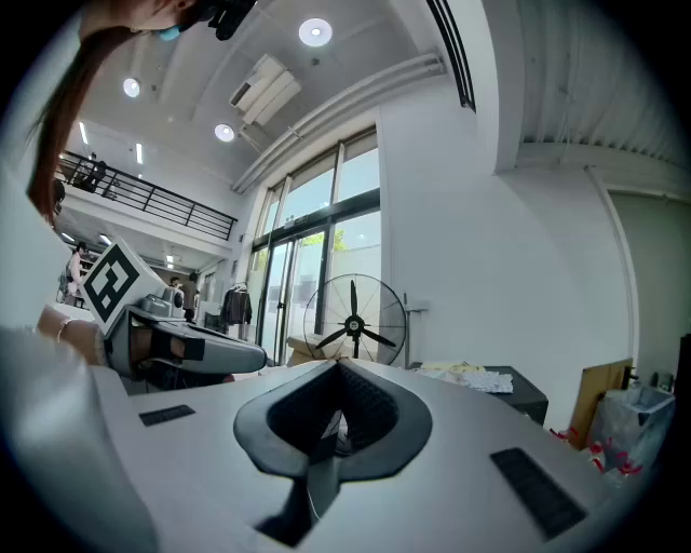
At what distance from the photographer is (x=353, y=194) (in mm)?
2178

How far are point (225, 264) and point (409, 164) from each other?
468.0cm

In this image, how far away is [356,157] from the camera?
2.362 metres

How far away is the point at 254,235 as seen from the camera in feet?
11.972

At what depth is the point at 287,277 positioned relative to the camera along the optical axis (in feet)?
8.593

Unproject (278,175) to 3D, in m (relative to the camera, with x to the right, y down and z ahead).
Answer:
(-1.578, -2.514, 3.438)

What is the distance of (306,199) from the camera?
9.402ft

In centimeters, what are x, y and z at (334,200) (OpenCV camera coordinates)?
(-13.4, -118.4, 232.1)

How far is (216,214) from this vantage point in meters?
3.513

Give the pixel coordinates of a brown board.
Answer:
(601, 392)

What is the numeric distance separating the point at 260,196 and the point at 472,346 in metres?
4.868

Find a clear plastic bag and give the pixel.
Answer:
[635,422]

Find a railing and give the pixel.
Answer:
[151, 201]

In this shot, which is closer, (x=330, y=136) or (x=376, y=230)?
(x=376, y=230)

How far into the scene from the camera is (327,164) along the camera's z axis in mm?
2761

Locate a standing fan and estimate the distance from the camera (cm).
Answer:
(353, 323), 110.3 cm

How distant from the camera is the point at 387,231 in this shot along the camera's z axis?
1.474m

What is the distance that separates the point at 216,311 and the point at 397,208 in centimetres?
420.3

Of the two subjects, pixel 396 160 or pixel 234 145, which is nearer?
pixel 396 160

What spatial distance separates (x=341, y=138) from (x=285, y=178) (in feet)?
5.380

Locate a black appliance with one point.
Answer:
[520,389]

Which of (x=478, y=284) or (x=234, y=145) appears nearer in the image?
(x=478, y=284)
